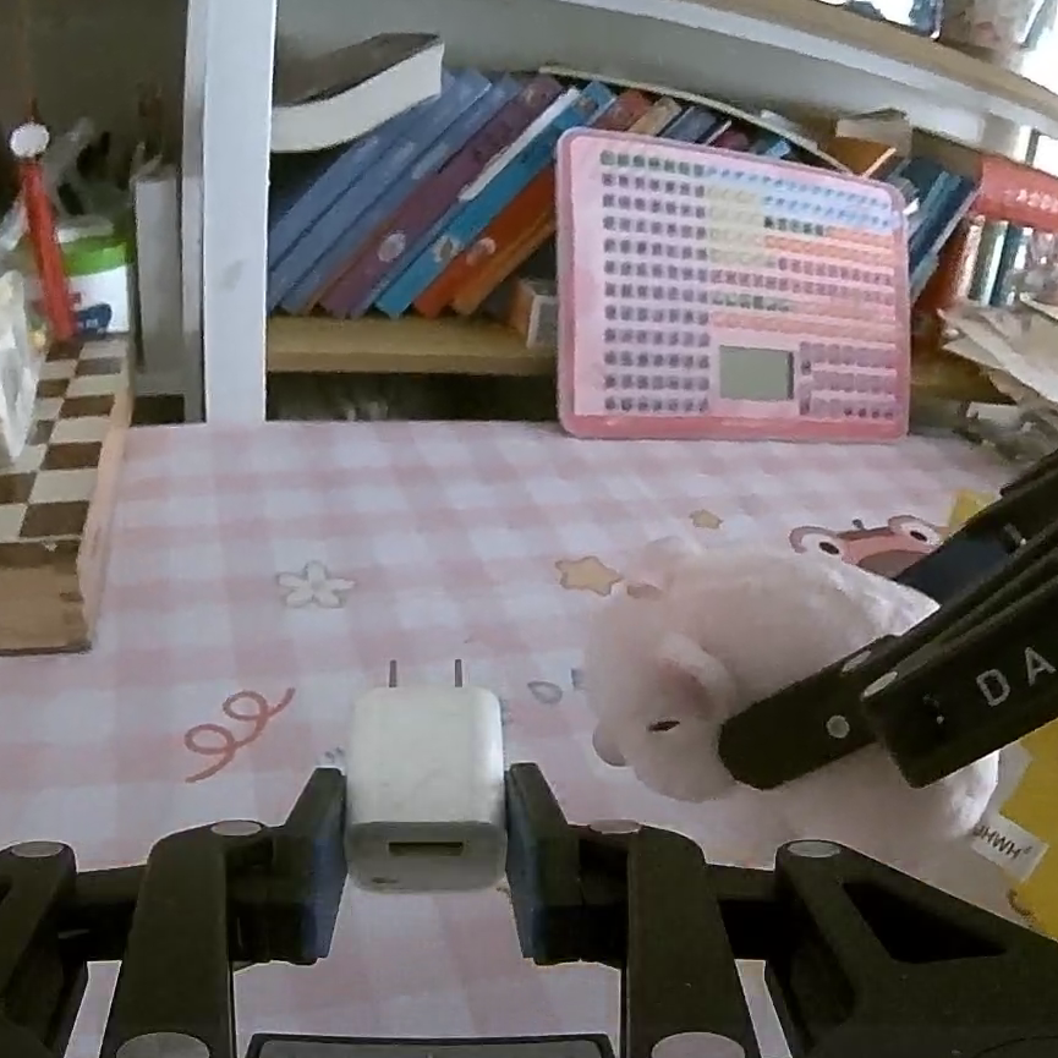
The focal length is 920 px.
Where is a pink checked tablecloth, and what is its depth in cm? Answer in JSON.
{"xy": [432, 520], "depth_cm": 50.3}
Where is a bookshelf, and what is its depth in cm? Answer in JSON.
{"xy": [407, 239], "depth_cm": 62.9}
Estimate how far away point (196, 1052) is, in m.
0.06
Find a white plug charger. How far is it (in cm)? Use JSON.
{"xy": [426, 777], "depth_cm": 13.8}
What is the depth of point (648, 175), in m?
0.59
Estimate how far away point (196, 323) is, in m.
0.57
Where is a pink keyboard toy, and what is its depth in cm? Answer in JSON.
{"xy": [732, 288], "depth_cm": 62.2}
